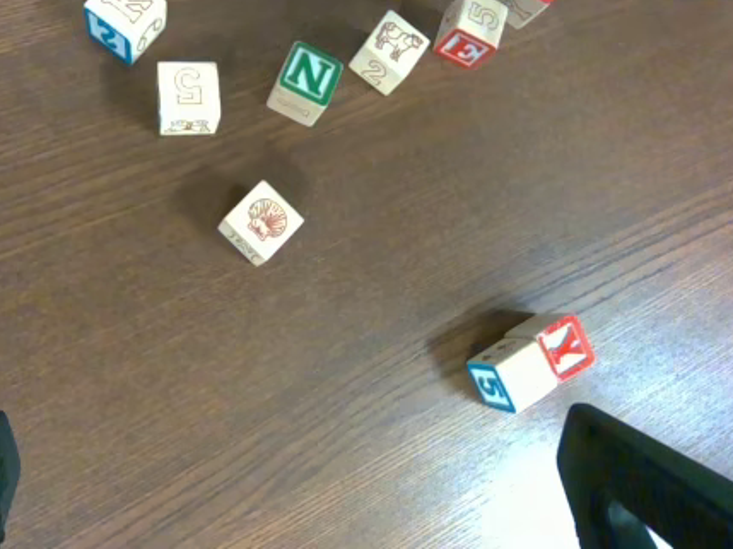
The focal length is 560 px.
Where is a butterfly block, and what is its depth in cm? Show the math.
Location: (262, 223)
Edges: (240, 202), (283, 246)
Apparent span = sqrt((283 - 240)^2 + (246 - 202)^2) = 62 px
Actual span: about 3.1 cm
Distance from the camera = focal length * actual span / apparent span = 560 * 3.1 / 62 = 28.0 cm
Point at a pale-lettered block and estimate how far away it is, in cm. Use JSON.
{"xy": [125, 4], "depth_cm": 28.2}
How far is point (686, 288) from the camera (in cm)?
37.8
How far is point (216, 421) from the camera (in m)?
0.289
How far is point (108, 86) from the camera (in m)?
0.305
